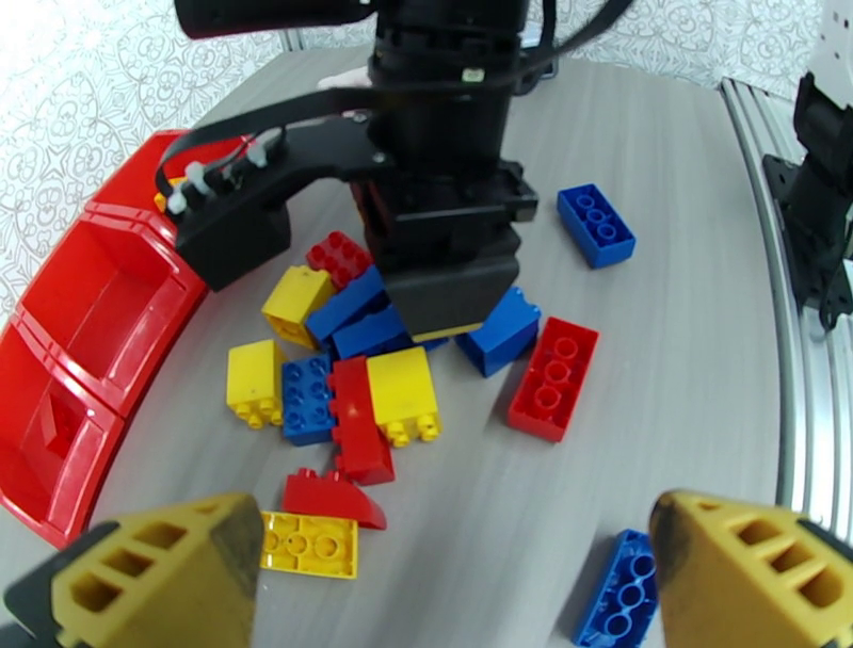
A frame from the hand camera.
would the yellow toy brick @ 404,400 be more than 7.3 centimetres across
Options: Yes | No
No
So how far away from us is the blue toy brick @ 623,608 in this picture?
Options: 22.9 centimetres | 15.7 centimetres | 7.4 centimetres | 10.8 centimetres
15.7 centimetres
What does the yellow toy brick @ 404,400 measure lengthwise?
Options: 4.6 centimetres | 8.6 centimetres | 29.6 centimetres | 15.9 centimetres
4.6 centimetres
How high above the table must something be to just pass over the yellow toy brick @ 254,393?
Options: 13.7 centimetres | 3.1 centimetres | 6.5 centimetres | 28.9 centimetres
3.1 centimetres
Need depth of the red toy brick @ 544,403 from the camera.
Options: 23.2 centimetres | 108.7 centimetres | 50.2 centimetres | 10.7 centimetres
23.2 centimetres
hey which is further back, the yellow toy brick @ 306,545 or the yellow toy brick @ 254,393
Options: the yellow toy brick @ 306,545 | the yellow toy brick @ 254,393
the yellow toy brick @ 254,393
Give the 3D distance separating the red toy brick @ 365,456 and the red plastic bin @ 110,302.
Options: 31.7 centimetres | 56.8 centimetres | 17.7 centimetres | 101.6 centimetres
31.7 centimetres
